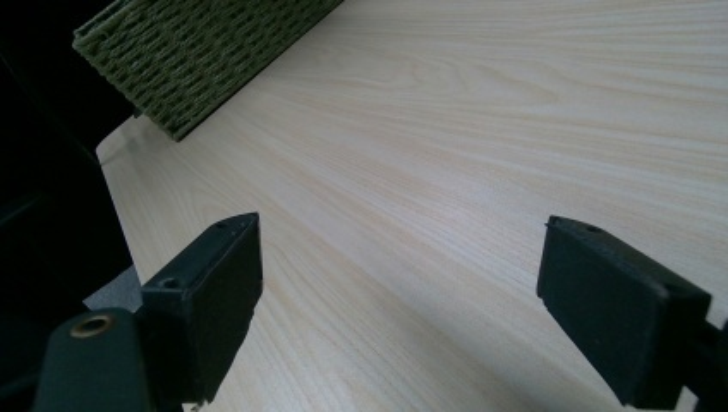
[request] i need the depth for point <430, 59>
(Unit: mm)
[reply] That's 275 mm.
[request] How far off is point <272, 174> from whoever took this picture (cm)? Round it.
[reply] That's 28 cm.
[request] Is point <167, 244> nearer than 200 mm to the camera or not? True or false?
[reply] False.
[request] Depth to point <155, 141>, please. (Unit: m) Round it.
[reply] 0.45 m.
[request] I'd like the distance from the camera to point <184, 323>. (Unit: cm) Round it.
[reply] Looks like 6 cm.
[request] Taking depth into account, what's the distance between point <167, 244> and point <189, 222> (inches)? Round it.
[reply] I'd say 1 in.
